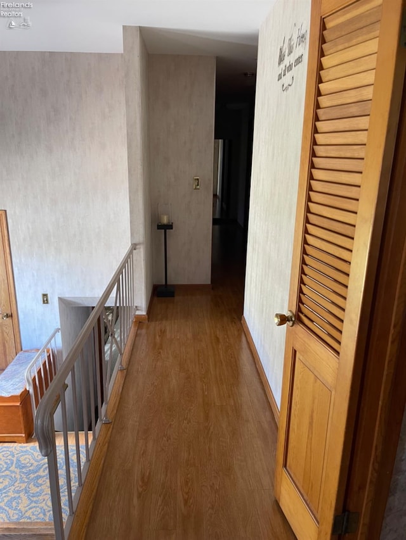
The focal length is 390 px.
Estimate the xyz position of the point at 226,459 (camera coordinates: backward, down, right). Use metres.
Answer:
(-2.10, 1.02, 0.12)

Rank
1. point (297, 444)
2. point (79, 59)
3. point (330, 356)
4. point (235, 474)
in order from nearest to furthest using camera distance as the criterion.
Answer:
point (330, 356)
point (297, 444)
point (235, 474)
point (79, 59)

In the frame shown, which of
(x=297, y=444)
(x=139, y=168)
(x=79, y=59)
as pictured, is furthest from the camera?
(x=79, y=59)

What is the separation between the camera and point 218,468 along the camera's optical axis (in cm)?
203

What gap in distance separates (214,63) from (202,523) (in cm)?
413

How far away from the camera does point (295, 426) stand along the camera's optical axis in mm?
1641

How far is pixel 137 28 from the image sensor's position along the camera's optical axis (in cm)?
321

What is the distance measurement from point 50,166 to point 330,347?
13.5 feet

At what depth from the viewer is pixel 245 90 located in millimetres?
6383

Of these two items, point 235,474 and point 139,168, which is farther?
point 139,168

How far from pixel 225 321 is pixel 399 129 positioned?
3.01 metres

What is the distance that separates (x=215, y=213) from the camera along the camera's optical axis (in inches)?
425

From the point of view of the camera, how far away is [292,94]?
2164mm

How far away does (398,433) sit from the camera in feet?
4.10

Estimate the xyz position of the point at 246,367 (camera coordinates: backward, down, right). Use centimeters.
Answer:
(-301, 75, 33)

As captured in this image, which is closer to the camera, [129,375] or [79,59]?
[129,375]

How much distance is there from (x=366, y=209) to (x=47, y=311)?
4564 mm

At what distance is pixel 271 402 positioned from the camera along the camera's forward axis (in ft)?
8.22

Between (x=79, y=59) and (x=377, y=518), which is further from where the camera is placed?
(x=79, y=59)

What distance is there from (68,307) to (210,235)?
2093 mm

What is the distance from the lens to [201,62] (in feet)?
13.7

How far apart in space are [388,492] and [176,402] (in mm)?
1473

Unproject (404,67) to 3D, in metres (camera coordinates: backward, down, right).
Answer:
(-0.96, -0.50, 0.49)
